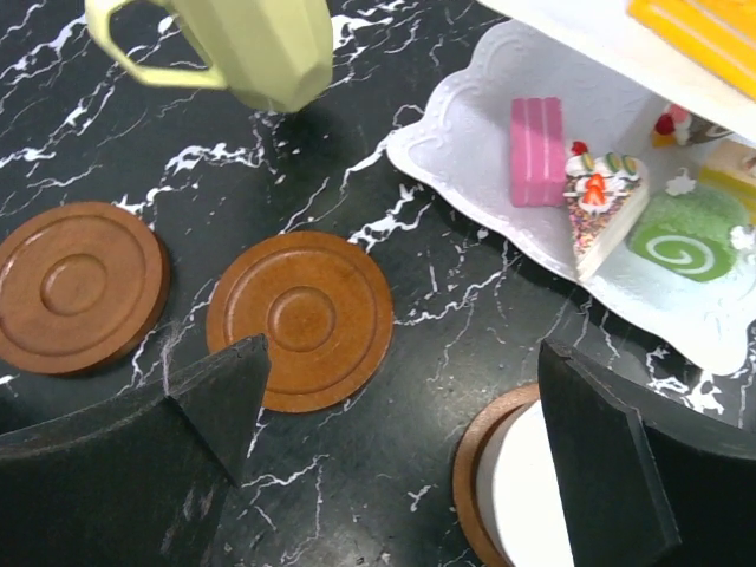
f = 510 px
Q1. If someone who confuses left with right were asked to point at the object on the left here, which would they point at, the green swirl pastry or the mug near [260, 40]?
A1. The green swirl pastry.

Q2. Which way should I push the mug to get it closer to the green swirl pastry: left or right, from the camera's view?
A2. Right.

Q3. If the items were numbered upward starting from the bottom of the picture, which of the green swirl pastry or the mug gets the larger number?
A3. The mug.

Q4. Printing this photo line by line beginning at the top, would the green swirl pastry start printing earlier than the mug?
A4. No.

